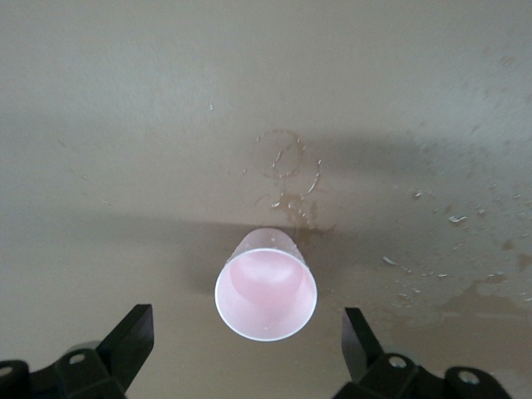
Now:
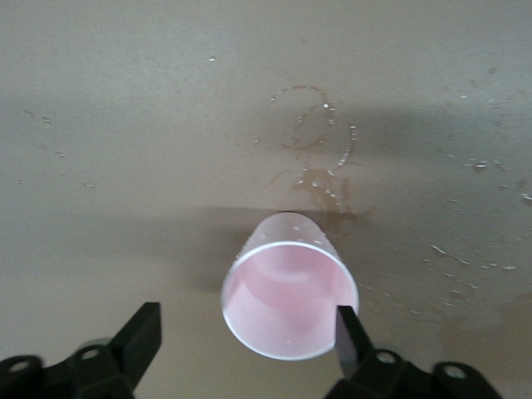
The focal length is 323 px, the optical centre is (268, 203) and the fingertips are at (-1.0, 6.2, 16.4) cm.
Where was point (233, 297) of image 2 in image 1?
[223, 294]
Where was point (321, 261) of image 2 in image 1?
[293, 267]
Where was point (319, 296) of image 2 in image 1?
[290, 295]
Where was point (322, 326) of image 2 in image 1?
[292, 317]
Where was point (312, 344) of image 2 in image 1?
[283, 330]
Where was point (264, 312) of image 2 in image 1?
[247, 306]
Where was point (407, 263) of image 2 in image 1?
[363, 270]
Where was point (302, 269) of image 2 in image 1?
[277, 274]
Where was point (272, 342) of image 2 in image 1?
[252, 328]
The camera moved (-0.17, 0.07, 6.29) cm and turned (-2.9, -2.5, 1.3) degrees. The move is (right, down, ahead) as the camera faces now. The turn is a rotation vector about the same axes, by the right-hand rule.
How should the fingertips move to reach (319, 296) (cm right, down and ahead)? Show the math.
Match in image 1: (290, 295)
Lens distortion: small
Without the rotation = (290, 295) rotated by (2.9, 2.5, -1.3) degrees = (306, 277)
Parallax in y = 277 - 296 = -19 px
Pixels from centre = 277 - 203 = 74 px
Depth = (focal length * move down - pixels from centre * move ahead) / parallax = (323 * 0.07 - 74 * 6.29) / (-19) = (22.61 - 465.46) / (-19) = -442.85 / (-19) = 23.3 cm
Right of the camera = (x - centre x) * depth / focal length = (319 - 268) * 23.3 / 323 = 3.7 cm
Down from the camera = (y - centre y) * depth / focal length = (296 - 203) * 23.3 / 323 = 6.7 cm
Offset = (right, down, depth) - fingertips = (3.7, 6.7, 23.3) - (-1.0, 6.2, 16.4) = (4.7, 0.5, 6.9) cm
Between the fingers? no
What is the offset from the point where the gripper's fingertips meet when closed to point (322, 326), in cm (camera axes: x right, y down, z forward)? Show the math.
Match in image 1: (292, 317)
Lens distortion: small
Without the rotation = (292, 317) rotated by (2.9, 2.5, -1.3) degrees = (308, 299)
Parallax in y = 299 - 326 = -27 px
Pixels from centre = 299 - 203 = 96 px
Depth = (focal length * move down - pixels from centre * move ahead) / parallax = (323 * 0.07 - 96 * 6.29) / (-27) = (22.61 - 603.84) / (-27) = -581.23 / (-27) = 21.5 cm
Right of the camera = (x - centre x) * depth / focal length = (322 - 268) * 21.5 / 323 = 3.6 cm
Down from the camera = (y - centre y) * depth / focal length = (326 - 203) * 21.5 / 323 = 8.2 cm
Offset = (right, down, depth) - fingertips = (3.6, 8.2, 21.5) - (-1.0, 6.2, 16.4) = (4.6, 2.0, 5.1) cm
Between the fingers? no
